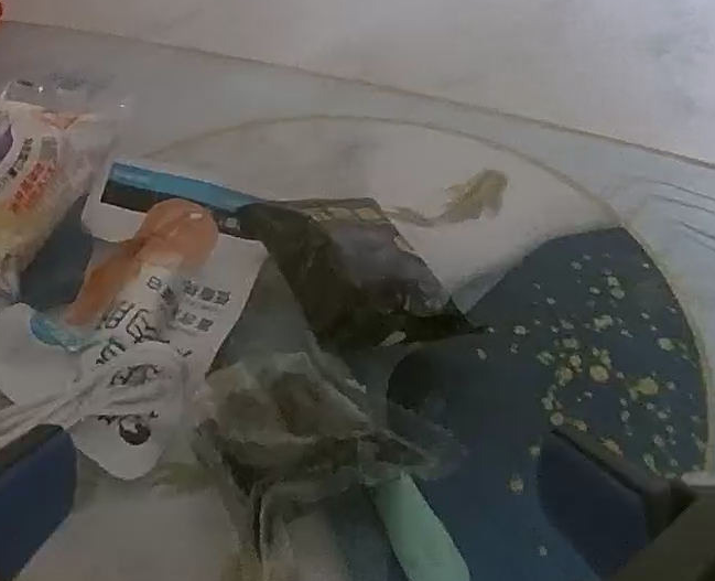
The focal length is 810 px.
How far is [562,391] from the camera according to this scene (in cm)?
24.3

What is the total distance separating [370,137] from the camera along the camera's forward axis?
328 millimetres

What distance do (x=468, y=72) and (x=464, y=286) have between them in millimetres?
132

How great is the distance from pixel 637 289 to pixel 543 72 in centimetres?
13.5

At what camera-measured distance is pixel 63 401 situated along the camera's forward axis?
0.728 ft

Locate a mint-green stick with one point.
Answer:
(426, 555)

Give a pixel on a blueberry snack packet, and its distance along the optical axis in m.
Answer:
(14, 179), 0.247 m

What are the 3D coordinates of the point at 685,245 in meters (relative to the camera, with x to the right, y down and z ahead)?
(0.120, -0.016, 0.286)

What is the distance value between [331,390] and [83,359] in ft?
0.249

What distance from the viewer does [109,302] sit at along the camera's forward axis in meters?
0.248

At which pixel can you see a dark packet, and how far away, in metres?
(351, 268), 0.238 metres

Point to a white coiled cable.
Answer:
(65, 406)

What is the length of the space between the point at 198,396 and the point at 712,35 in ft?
1.065

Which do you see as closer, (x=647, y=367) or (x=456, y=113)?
(x=647, y=367)

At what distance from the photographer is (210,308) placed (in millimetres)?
253

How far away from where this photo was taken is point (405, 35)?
38.5 centimetres

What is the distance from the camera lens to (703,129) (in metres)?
0.335

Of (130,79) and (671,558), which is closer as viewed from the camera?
(671,558)

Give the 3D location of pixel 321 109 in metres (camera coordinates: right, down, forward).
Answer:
(-0.015, -0.076, 0.341)

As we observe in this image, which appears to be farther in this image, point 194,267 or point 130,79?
point 130,79

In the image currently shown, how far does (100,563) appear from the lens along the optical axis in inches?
8.09
